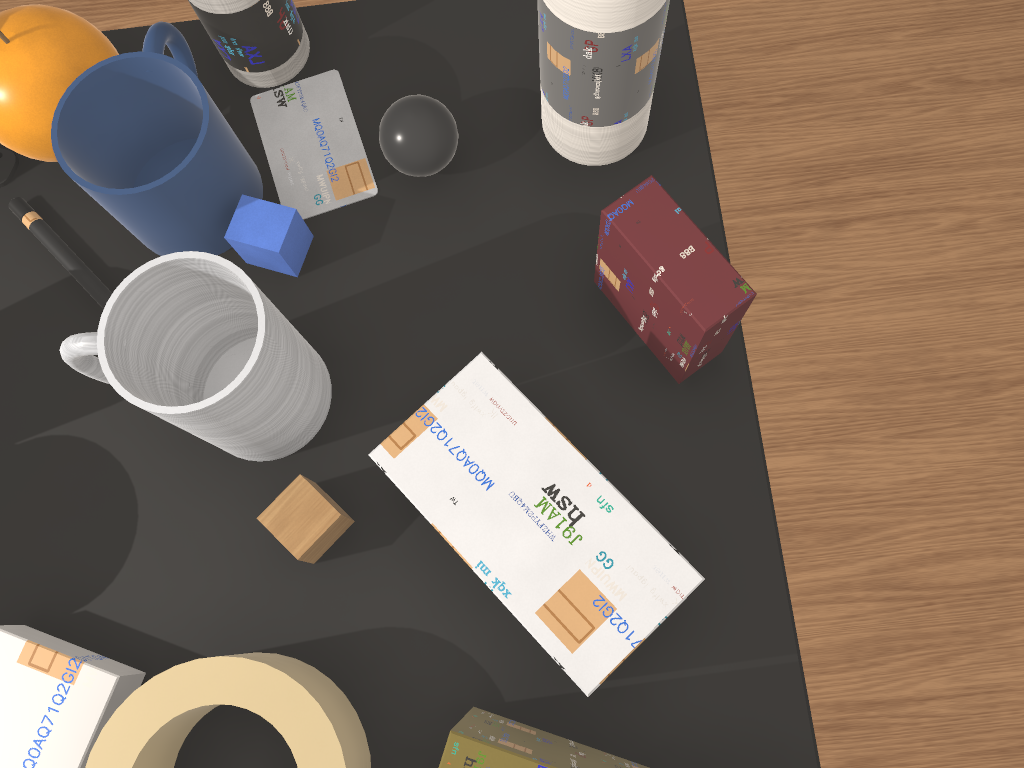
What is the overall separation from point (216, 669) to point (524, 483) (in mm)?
158

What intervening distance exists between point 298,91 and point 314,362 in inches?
7.02

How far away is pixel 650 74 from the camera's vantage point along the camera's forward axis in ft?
1.408

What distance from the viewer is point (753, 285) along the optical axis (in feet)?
4.761

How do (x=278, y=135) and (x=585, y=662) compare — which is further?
(x=278, y=135)

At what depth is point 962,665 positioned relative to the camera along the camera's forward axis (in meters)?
1.284

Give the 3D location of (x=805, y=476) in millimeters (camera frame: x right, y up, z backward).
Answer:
(455, -143, -1366)

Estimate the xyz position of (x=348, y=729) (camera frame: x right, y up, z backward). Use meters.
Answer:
(-0.074, -0.155, -0.397)

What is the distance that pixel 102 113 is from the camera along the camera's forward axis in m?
0.453

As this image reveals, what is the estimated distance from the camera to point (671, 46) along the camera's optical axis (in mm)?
509

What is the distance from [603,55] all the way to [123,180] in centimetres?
27.4

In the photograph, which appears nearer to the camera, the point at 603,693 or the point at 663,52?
the point at 603,693

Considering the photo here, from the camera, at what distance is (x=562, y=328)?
0.468 metres

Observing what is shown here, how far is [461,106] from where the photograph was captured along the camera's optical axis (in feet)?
1.659

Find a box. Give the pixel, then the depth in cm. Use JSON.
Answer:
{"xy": [537, 522], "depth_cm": 36.9}

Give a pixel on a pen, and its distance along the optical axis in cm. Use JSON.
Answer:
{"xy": [60, 251], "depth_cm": 48.4}

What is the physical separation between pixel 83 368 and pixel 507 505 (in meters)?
0.207

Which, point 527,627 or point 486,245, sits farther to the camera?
point 486,245

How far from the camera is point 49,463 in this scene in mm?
463
